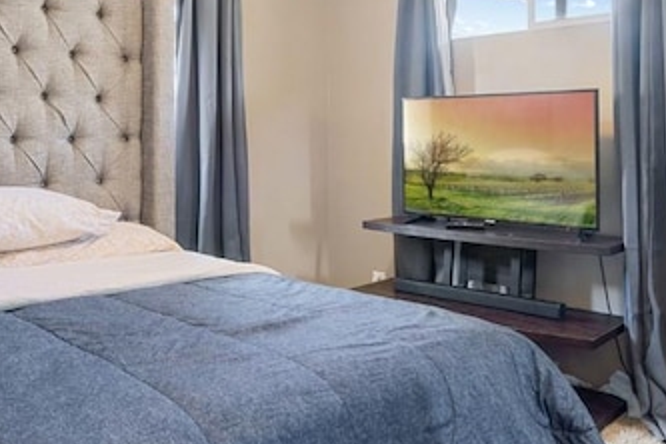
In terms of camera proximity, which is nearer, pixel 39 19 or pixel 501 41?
pixel 39 19

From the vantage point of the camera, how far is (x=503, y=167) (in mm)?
2715

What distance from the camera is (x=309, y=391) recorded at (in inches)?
39.4

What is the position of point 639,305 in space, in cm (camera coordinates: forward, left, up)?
(251, -112, -30)

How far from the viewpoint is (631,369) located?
2578 mm

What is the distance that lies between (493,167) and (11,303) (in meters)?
1.90

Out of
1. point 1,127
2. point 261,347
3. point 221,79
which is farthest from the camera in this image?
point 221,79

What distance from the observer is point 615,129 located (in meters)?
2.59

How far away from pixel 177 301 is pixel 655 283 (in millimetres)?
1785

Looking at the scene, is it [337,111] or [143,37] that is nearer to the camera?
[143,37]

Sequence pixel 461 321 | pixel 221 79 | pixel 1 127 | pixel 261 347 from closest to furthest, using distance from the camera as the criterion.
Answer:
pixel 261 347, pixel 461 321, pixel 1 127, pixel 221 79

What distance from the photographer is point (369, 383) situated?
1059 millimetres

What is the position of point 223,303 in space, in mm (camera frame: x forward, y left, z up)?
(1461, 234, -168)

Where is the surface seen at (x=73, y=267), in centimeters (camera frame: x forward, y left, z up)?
(186, 71, -12)

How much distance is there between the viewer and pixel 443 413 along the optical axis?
1.13 m

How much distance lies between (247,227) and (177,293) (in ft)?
5.00

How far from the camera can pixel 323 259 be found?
379 cm

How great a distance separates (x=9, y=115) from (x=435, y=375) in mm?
1838

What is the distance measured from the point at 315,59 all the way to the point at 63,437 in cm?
301

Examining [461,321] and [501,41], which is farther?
[501,41]

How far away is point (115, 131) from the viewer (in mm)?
2586

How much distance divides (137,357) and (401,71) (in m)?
2.36

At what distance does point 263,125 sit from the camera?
340 cm
